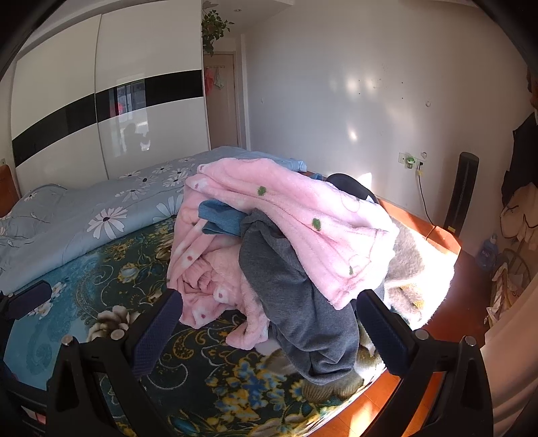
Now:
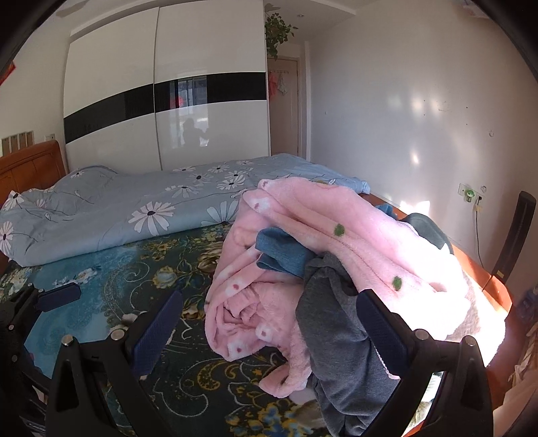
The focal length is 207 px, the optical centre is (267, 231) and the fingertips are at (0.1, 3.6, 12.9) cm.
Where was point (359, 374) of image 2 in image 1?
[307, 310]
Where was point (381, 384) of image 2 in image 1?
[329, 316]
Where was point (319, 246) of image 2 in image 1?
[248, 206]
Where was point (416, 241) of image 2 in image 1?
[334, 193]
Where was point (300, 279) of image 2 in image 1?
[239, 237]
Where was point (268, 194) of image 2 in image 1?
[205, 175]
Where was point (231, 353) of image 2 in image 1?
[197, 320]
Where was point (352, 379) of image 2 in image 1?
[302, 315]
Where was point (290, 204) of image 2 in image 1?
[222, 179]
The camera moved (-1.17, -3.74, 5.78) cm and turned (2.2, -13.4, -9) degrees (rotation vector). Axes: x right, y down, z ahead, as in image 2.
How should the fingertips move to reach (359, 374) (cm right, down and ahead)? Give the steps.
In image 1: (307, 310)
Lens distortion: too large to triangulate
Depth ~ 17.6 cm
Right of the camera ~ 10.4 cm
Down from the camera ~ 16.2 cm
From the fingertips = (right, down, depth) - fingertips = (10.4, 16.2, 17.6) - (0.1, 3.6, 12.9) = (10.3, 12.6, 4.7) cm
Would closing now pinch that exact spot? no
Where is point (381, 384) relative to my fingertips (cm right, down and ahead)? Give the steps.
In image 1: (329, 316)
Lens distortion: too large to triangulate
Depth ~ 16.0 cm
Right of the camera ~ 12.9 cm
Down from the camera ~ 17.3 cm
From the fingertips = (right, down, depth) - fingertips = (12.9, 17.3, 16.0) - (0.1, 3.6, 12.9) = (12.8, 13.7, 3.1) cm
Would closing now pinch that exact spot? no
